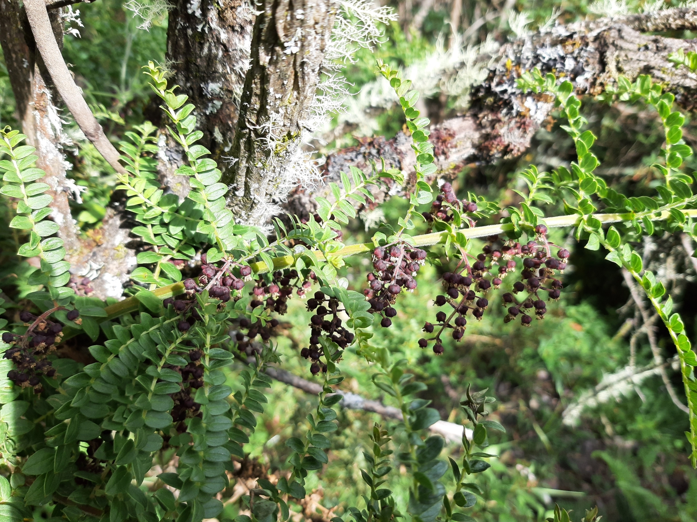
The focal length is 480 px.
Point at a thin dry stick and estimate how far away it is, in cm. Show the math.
Pixel: (366, 404)
Opposite edges: (264, 370), (470, 438)
Apparent size = sqrt((470 - 264)^2 + (438 - 370)^2) = 217 px
Physical size ≈ 26.0 cm
Depth = focal length * physical size / apparent size = 480 * 26.0 / 217 = 57.5 cm
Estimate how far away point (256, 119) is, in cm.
33.2
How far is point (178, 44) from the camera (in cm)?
38.1
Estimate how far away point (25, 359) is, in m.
0.316
